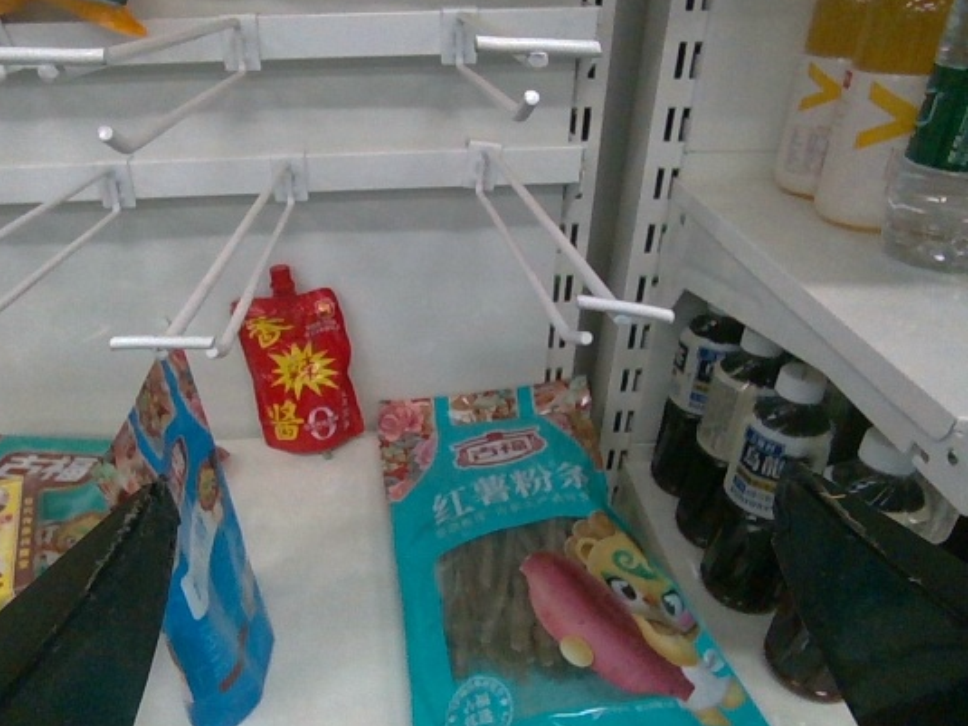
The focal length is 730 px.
> What horizontal-and-vertical displacement aligns the gripper with the teal noodle packet @ (556,643)?
0.084 metres to the right, 0.305 metres down
> find the forward offset of the teal noodle packet @ (556,643) from the fingertips along the approach axis
Around 0.210 metres
